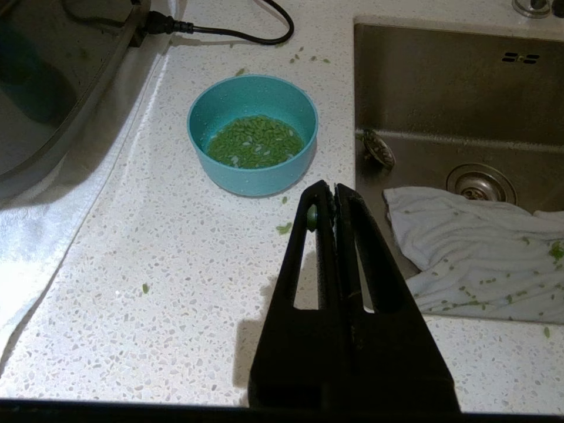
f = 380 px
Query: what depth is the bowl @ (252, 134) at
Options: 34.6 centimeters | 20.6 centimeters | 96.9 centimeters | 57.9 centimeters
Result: 34.6 centimeters
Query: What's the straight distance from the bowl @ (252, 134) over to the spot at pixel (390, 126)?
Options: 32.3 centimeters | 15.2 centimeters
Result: 32.3 centimeters
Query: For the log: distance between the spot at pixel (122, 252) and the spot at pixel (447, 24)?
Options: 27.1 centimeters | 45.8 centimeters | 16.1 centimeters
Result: 45.8 centimeters
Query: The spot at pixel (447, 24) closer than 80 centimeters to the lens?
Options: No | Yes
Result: Yes
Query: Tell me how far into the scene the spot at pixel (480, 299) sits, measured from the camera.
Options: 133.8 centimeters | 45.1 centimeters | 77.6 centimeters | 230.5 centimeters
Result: 45.1 centimeters
